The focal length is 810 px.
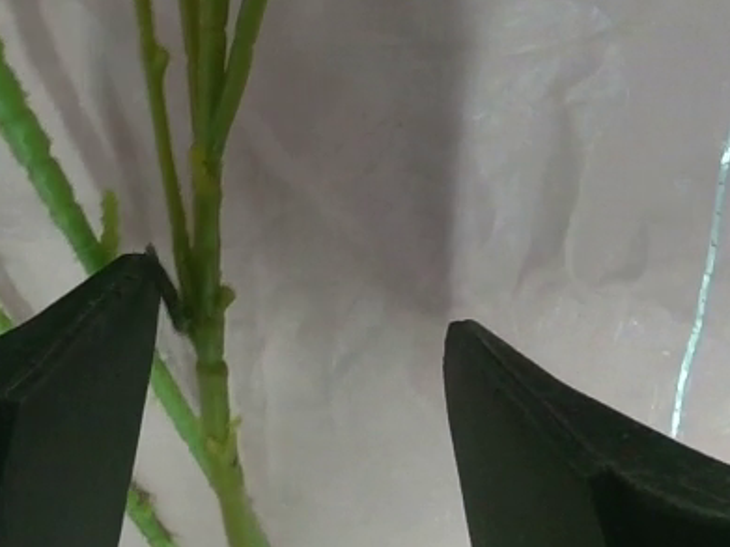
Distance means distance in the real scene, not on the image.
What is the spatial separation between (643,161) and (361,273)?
55 mm

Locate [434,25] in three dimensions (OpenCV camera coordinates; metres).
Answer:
(0.011, -0.040, 0.130)

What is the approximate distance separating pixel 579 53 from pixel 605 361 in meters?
0.068

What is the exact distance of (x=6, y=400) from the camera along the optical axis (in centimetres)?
9.2

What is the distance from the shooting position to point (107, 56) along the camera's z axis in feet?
0.427

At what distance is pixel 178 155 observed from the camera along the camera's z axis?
0.140 m

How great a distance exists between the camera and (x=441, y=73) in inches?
5.32

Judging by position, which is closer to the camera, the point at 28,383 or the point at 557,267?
the point at 28,383

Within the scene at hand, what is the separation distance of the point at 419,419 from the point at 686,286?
62 millimetres

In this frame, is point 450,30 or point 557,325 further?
point 557,325

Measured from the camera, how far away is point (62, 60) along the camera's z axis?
0.130 metres

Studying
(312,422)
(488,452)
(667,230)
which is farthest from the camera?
(312,422)

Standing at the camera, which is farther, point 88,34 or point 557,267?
point 557,267

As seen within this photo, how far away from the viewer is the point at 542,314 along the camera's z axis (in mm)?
165

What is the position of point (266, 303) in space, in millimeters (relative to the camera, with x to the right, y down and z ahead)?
(-20, 6, 162)

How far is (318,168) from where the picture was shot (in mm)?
145

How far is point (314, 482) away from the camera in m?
0.197

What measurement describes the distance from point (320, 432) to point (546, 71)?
0.312 ft

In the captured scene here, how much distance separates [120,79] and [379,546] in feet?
0.453

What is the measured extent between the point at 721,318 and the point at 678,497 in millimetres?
103

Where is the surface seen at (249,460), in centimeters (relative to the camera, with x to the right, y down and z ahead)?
(-2.8, 4.4, 19.2)

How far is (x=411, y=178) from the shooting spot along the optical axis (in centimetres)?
14.7

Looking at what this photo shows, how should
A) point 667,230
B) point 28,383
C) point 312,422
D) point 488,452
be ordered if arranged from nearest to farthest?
point 28,383
point 488,452
point 667,230
point 312,422
